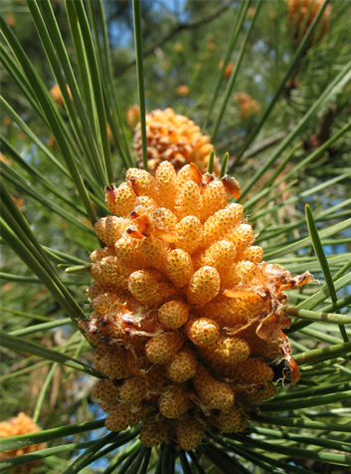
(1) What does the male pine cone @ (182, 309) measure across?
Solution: Side to side, the width of the male pine cone @ (182, 309) is about 4.0cm.
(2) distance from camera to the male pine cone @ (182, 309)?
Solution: The camera sees the male pine cone @ (182, 309) at a depth of 11.0cm.
